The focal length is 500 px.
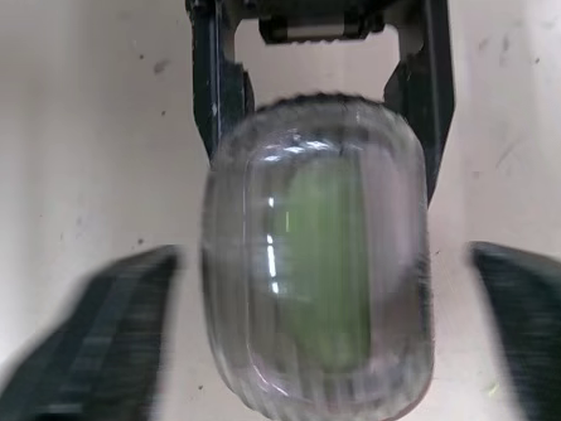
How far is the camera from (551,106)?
0.200 metres

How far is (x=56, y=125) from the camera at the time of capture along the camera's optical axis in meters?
0.208

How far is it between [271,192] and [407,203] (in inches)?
1.03

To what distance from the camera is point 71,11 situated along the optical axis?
0.726 ft

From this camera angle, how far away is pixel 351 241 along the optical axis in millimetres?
91

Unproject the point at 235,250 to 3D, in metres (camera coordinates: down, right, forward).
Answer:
(0.008, -0.009, 0.095)

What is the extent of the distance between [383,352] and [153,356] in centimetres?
4.1

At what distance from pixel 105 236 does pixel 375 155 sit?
5.36 inches

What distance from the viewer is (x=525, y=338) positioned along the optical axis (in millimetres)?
83

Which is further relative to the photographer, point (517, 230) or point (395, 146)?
point (517, 230)

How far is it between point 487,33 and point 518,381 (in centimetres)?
16.7

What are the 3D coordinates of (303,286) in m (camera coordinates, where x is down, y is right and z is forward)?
(0.014, 0.004, 0.090)

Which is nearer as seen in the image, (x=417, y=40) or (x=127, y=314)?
(x=127, y=314)

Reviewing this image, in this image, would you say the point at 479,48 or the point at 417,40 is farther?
the point at 479,48

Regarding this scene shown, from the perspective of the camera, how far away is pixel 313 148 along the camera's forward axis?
0.313 ft

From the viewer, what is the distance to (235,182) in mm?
98

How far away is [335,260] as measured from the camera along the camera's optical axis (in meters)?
0.090

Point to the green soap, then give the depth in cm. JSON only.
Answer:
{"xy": [315, 251], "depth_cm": 9.0}
